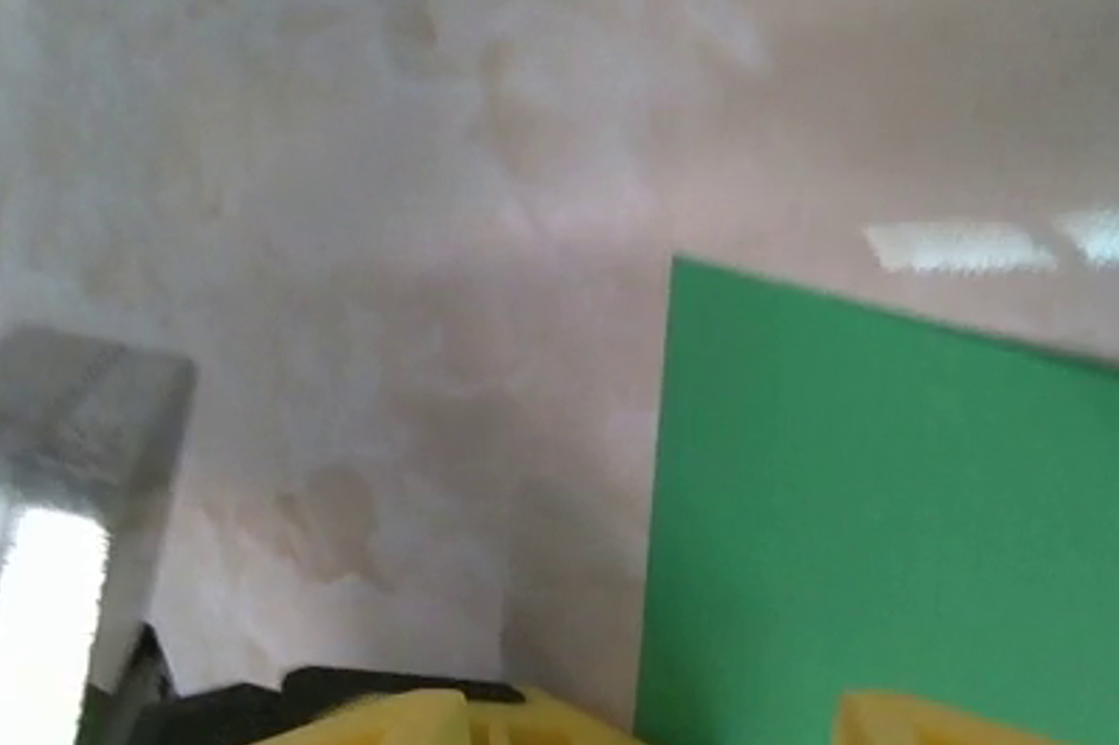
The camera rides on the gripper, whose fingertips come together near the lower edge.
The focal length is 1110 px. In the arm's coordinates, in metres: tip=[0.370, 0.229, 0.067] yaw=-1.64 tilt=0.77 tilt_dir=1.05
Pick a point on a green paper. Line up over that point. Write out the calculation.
Green paper: at (1100, 558)
Spot straight below the gripper: (957, 557)
Error right in the picture ≈ 0.017 m
Error up in the picture ≈ 0.004 m
Picture right, in the arm's axes = (cos(yaw), sin(yaw)) = (cos(-1.64), sin(-1.64)) = (-0.069, -0.998)
Picture up, in the arm's axes = (-sin(yaw), cos(yaw)) = (0.998, -0.069)
Move = error right × picture right + error up × picture up = 0.017 × (-0.069, -0.998) + 0.004 × (0.998, -0.069) = (0.003, -0.017) m
Target = tip + move = (0.370, 0.229) + (0.003, -0.017) = (0.373, 0.212) m
Length of the move = √(0.003² + (-0.017)²) = 0.017 m
Lined up before moving (within 0.02 m)? 0.017 < 0.02, so yes
